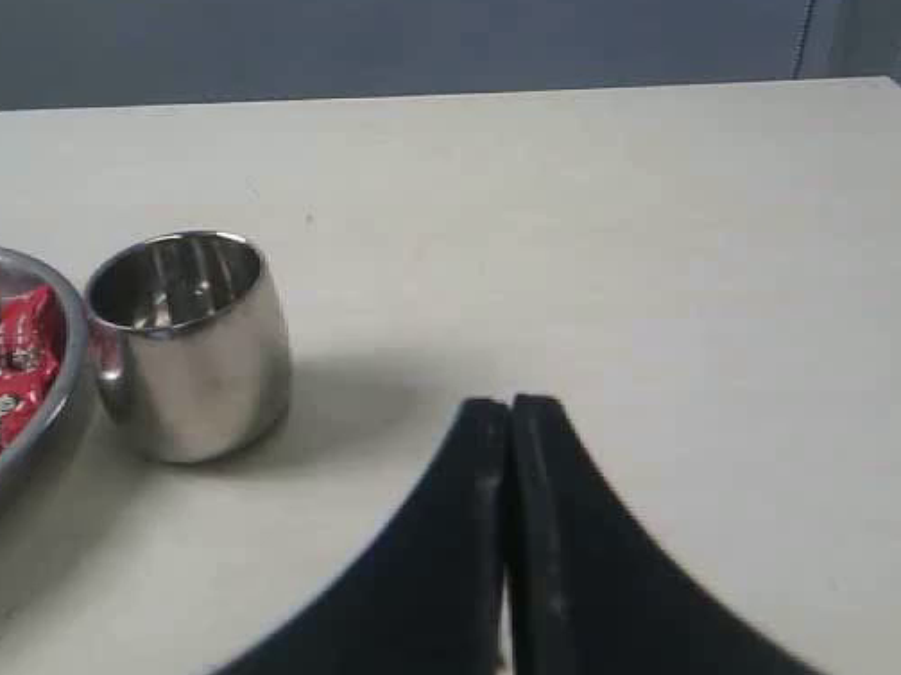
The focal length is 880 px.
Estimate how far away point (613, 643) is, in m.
0.064
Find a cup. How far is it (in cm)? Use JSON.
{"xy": [188, 342], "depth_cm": 32.4}
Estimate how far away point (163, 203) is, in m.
0.545
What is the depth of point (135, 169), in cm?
58.4
